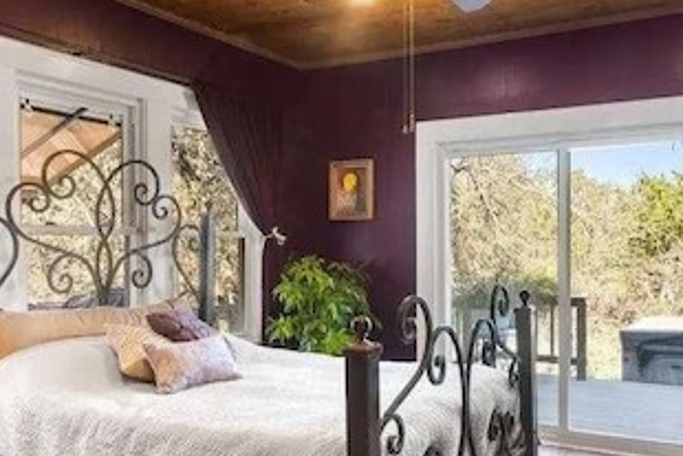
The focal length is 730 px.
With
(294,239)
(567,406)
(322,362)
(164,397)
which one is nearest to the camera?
(164,397)

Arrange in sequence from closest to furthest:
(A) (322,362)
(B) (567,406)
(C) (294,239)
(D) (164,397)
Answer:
1. (D) (164,397)
2. (A) (322,362)
3. (B) (567,406)
4. (C) (294,239)

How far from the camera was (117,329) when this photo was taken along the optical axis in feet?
10.6

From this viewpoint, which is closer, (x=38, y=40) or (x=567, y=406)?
(x=38, y=40)

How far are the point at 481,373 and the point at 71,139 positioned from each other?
2495mm

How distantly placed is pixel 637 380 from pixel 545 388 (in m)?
0.58

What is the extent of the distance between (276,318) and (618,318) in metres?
2.28

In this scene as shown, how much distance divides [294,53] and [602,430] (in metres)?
3.33

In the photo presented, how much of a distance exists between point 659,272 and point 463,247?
4.29 feet

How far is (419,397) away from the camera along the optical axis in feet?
8.40

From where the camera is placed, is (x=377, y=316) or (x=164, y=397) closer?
(x=164, y=397)

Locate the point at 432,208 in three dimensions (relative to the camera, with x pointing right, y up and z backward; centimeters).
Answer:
(64, 13, -502)

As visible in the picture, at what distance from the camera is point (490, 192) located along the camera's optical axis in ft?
16.1

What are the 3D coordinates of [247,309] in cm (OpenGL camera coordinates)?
(-63, -57, -501)

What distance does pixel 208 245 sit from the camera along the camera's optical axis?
430 cm

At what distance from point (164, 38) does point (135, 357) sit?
6.93 feet

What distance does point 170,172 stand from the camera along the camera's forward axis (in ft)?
14.5

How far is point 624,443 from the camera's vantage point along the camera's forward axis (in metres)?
4.26

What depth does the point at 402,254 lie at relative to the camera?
5.15 metres

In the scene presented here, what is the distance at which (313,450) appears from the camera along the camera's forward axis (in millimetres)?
2079

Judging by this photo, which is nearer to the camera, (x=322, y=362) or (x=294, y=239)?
(x=322, y=362)

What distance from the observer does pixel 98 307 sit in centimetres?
373

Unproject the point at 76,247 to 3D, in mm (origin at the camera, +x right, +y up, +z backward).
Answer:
(-1397, -114, -3947)
